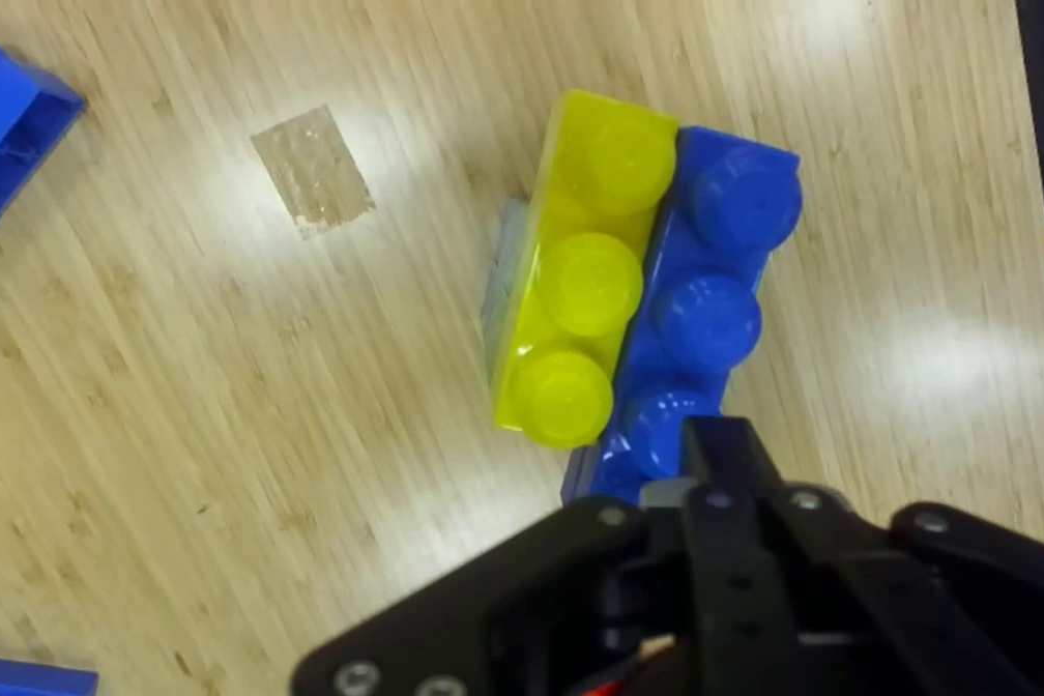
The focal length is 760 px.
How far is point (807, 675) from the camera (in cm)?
7.9
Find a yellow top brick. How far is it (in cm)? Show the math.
Position in the image: (611, 156)
Endpoints: (535, 440), (623, 103)
Span in the image = √((623 - 535)² + (440 - 103)²) = 348 px
Real span ≈ 8.9 cm
Distance = focal length × real span / span in the image = 760 × 8.9 / 348 = 19.4 cm
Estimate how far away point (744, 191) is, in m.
0.185
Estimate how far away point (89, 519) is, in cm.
37.7
